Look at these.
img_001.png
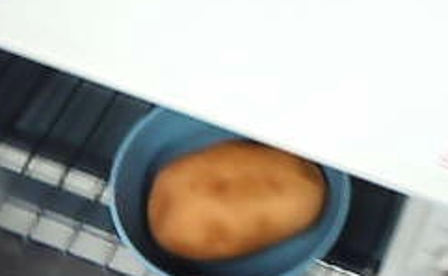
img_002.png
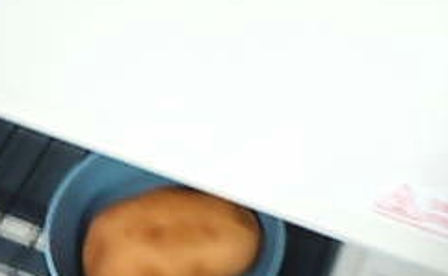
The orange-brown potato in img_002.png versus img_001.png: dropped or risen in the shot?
Dropped.
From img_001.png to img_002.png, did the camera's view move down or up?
Up.
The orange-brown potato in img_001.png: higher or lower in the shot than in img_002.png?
Higher.
